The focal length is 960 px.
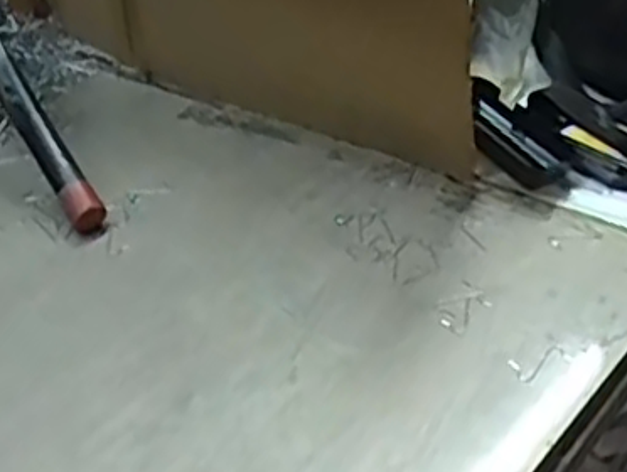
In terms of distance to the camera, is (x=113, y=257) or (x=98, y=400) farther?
(x=113, y=257)

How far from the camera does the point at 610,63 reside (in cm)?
77.9

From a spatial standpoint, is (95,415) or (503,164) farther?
(503,164)

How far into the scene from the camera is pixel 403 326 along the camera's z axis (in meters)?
0.580

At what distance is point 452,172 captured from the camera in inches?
27.85

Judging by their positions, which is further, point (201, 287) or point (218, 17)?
point (218, 17)

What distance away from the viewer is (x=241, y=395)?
0.548 metres

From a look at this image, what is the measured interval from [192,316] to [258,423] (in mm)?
107

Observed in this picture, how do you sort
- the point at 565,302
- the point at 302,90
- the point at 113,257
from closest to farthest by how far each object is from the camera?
the point at 565,302 < the point at 113,257 < the point at 302,90

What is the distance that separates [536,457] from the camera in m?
0.497

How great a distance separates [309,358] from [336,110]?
0.234m

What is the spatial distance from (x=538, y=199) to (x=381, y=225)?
0.374ft

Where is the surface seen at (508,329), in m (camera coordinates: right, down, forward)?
(0.115, 0.056, 0.574)

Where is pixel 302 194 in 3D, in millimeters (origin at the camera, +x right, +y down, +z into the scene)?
(-8, -30, 707)

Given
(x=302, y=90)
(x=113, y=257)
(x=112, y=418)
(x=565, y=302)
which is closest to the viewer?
(x=112, y=418)

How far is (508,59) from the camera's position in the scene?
0.833 m

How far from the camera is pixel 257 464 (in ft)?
1.652

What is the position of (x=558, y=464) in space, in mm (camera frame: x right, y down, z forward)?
(127, 118, 500)

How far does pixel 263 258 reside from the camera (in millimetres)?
652

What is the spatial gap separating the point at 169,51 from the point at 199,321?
0.338 metres

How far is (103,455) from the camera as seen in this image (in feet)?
1.665

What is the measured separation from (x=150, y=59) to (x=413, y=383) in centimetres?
47.1

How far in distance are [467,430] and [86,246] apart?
1.010ft
